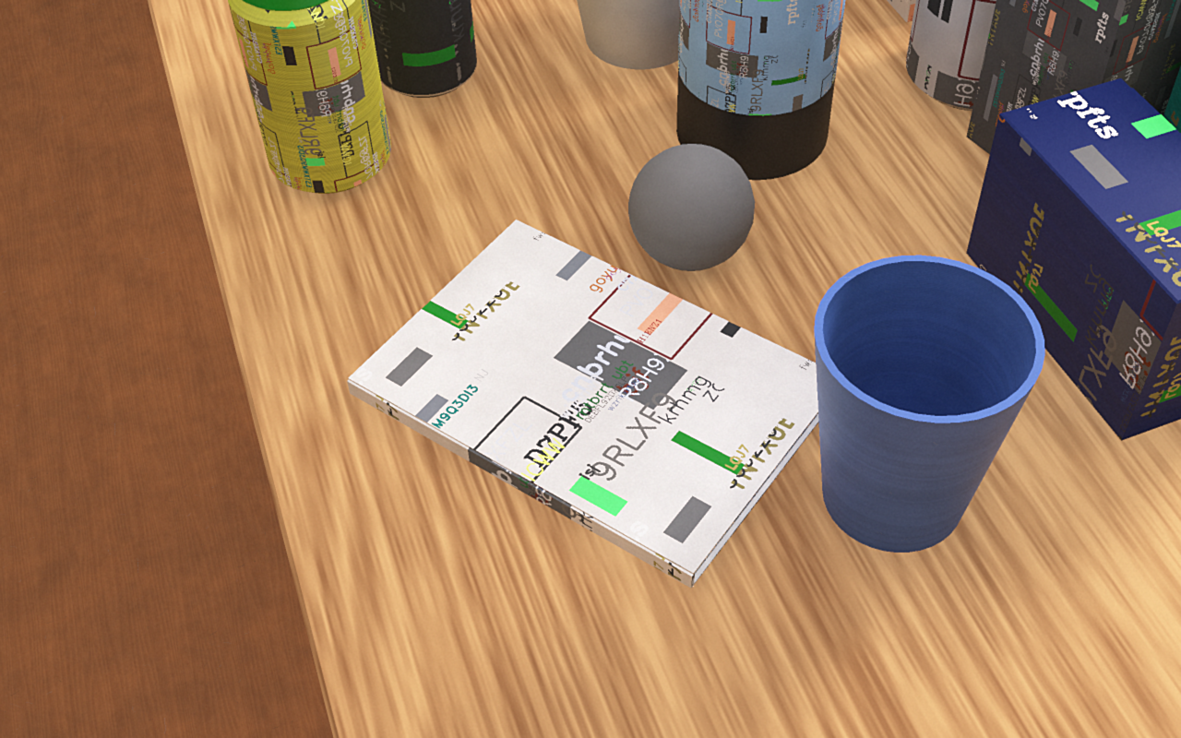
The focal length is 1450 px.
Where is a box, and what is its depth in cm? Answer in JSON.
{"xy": [1092, 244], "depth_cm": 57.0}
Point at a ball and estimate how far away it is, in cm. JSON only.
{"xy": [691, 207], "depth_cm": 62.2}
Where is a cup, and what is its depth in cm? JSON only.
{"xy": [918, 365], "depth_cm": 56.4}
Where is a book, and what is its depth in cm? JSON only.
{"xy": [599, 397], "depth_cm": 60.4}
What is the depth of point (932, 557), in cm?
55.9
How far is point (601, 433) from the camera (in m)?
0.591
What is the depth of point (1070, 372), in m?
0.613
